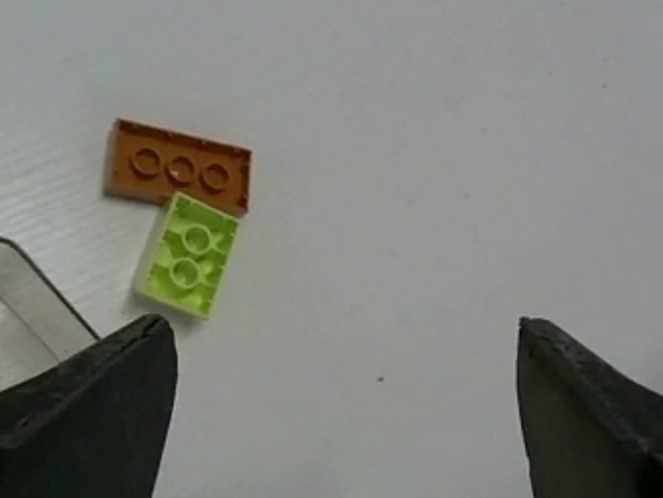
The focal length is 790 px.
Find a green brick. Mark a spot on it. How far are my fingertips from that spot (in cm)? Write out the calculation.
Where the fingertips would meet: at (342, 335), depth ~ 14.9 cm
Green brick: at (188, 251), depth ~ 33.2 cm
Ahead = object depth - fingertip depth = 33.2 - 14.9 = 18.3 cm
Right of the fingertips ~ -7.2 cm
Down from the fingertips ~ -1.5 cm
Straight-line distance = sqrt(ahead**2 + right**2 + down**2) = sqrt(18.3**2 + (-7.2)**2 + (-1.5)**2) = 19.7 cm
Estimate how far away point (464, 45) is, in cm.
48.4
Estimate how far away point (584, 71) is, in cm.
54.0
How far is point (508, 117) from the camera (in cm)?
48.9
